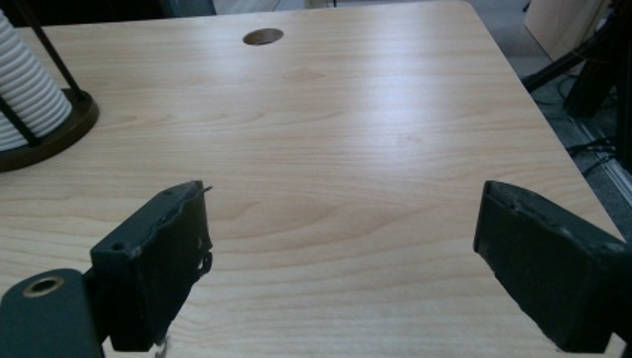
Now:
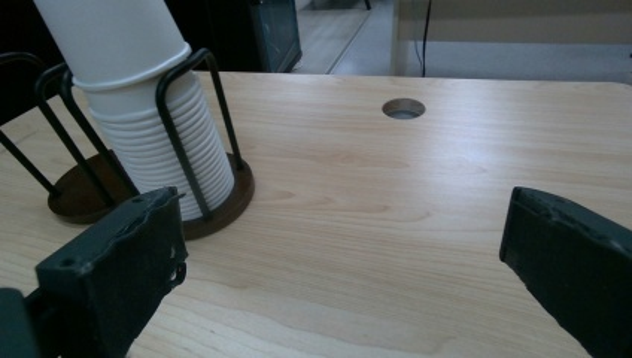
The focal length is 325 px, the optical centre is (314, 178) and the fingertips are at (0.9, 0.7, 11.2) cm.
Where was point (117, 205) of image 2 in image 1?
out of view
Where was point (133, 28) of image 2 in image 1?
out of view
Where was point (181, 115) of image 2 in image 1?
out of view
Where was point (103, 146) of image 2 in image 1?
out of view
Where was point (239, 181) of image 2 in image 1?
[77, 110]
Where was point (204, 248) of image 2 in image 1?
[33, 173]
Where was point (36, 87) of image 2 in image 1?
out of view
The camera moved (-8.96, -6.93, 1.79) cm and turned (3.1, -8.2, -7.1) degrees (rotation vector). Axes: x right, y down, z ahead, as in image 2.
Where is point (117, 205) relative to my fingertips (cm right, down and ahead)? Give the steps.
Same point in image 1: out of view, so can't triangulate
Estimated depth: about 28.8 cm
Right of the camera: about -17.7 cm
Down from the camera: about 2.4 cm
From the fingertips = (right, down, depth) - fingertips = (-17.7, 2.4, 28.8) - (0.9, 0.7, 11.2) = (-18.6, 1.7, 17.6) cm
Between the fingers? no
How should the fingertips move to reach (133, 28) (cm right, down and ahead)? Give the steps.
Same point in image 1: out of view, so can't triangulate
Estimated depth: about 18.0 cm
Right of the camera: about -10.2 cm
Down from the camera: about -8.4 cm
From the fingertips = (right, down, depth) - fingertips = (-10.2, -8.4, 18.0) - (0.9, 0.7, 11.2) = (-11.1, -9.1, 6.8) cm
Between the fingers? no
